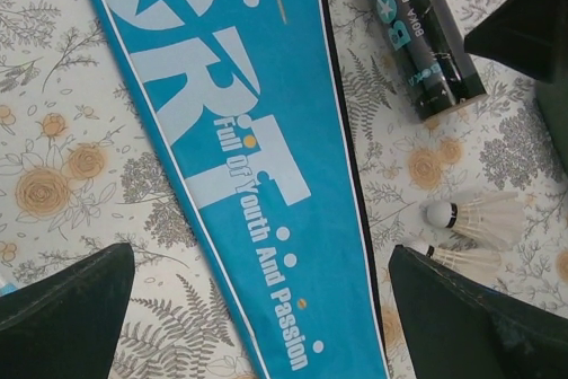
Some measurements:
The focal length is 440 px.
How far away along the pointing direction is the black tube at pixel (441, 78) from the gripper fingertips? Spell it out.
=> Twenty-eight centimetres.
How far must the arm move sideways so the gripper is aligned with the white shuttlecock at pixel (491, 219)? Spell it out.
=> Twenty-two centimetres to the right.
What's the sideways correction so the jaws line up with the black tube? Spell it out.
=> Seventeen centimetres to the right.
State the distance between the gripper fingertips and the blue cover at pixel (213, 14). Spell it out.
=> Thirty-two centimetres.
